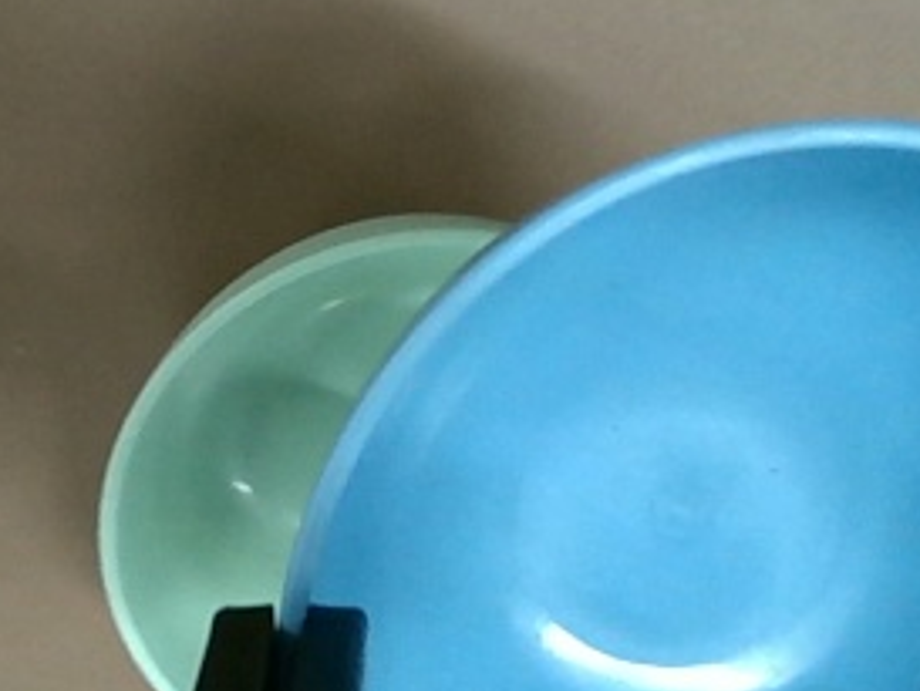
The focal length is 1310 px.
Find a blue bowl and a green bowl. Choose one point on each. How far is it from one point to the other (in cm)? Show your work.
Blue bowl: pixel (837, 493), depth ≈ 19.4 cm
Green bowl: pixel (237, 419), depth ≈ 27.2 cm
Gap in the image plane ≈ 9.7 cm
Depth gap = 27.2 − 19.4 = 7.8 cm
Straight-line distance = √(gap in the image plane² + depth gap²) = √(9.7² + 7.8²) = 12.4 cm
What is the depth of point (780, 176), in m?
0.172
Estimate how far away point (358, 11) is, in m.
0.292
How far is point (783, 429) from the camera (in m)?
0.193
